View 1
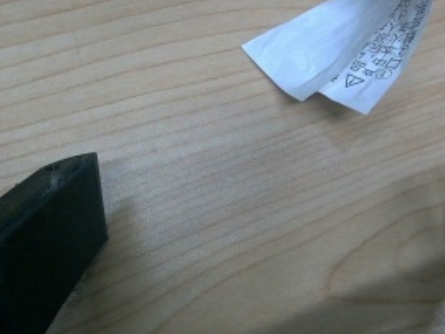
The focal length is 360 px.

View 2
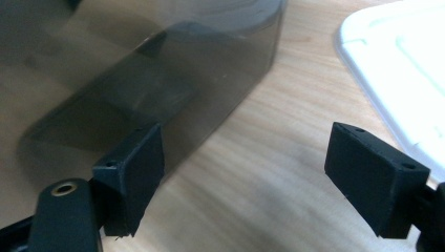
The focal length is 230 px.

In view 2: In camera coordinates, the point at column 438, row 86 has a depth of 15.7 centimeters.
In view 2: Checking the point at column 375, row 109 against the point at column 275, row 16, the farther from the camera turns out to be the point at column 275, row 16.
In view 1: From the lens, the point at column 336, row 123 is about 10.9 centimeters away.
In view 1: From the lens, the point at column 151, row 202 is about 10.2 centimeters away.
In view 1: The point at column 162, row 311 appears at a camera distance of 9.1 centimeters.
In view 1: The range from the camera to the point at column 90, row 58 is 12.3 centimeters.
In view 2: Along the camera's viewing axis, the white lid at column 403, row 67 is 17.0 centimeters out.
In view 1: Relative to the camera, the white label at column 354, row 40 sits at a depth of 11.3 centimeters.
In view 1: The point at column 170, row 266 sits 9.5 centimeters from the camera.
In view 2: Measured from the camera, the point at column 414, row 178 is 6.3 centimeters away.
